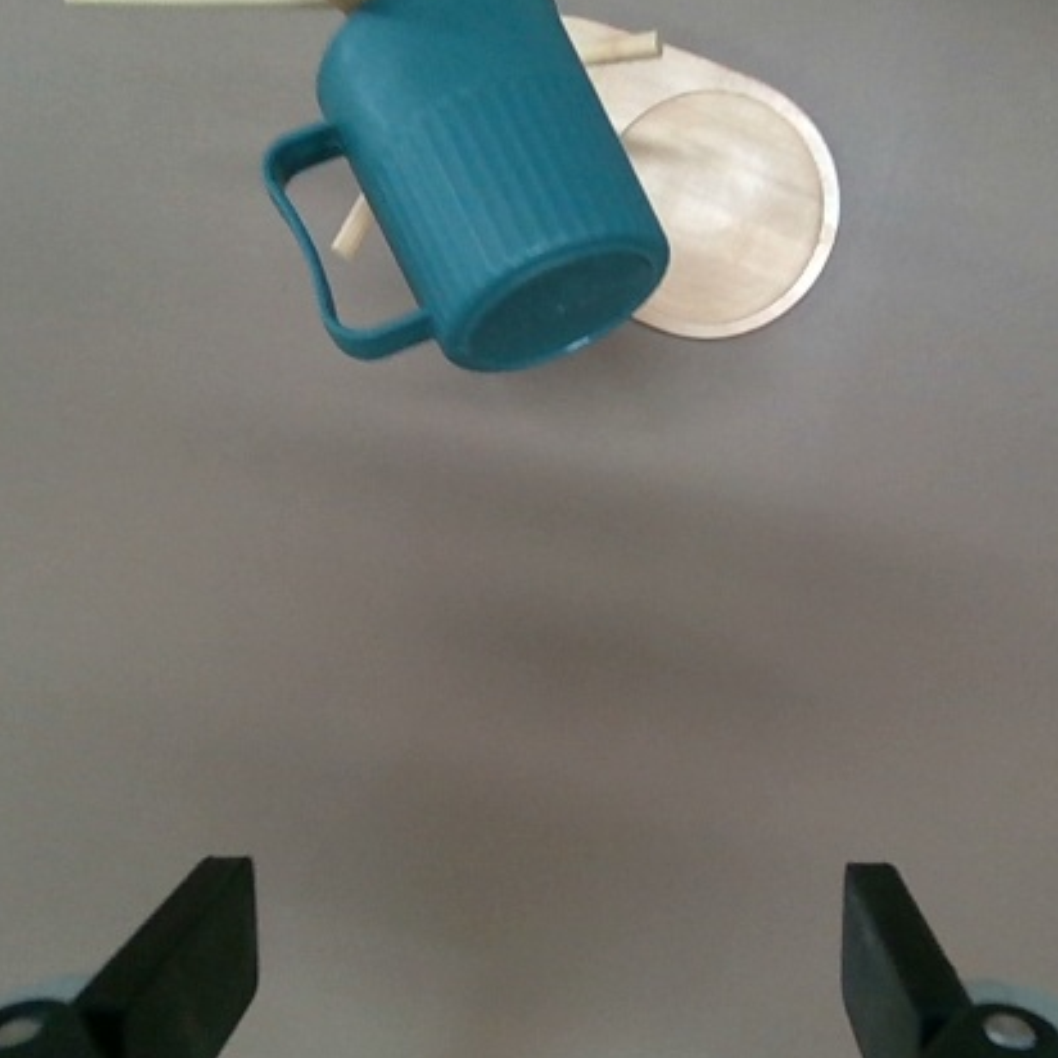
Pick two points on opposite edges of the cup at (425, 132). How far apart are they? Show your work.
Real size ≈ 11.3 cm
Opposite edges: (365, 4), (533, 362)
Apparent size = √((533 − 365)² + (362 − 4)²) = 395 px
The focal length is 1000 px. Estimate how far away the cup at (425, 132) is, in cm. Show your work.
Distance from the camera = focal length × real size / apparent size = 1000 × 11.3 / 395 = 28.6 cm
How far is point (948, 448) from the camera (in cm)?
54.2
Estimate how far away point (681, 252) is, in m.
0.527
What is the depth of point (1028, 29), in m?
0.500
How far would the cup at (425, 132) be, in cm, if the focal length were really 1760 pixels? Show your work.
Distance from the camera = focal length × real size / apparent size = 1760 × 11.3 / 395 = 50.3 cm
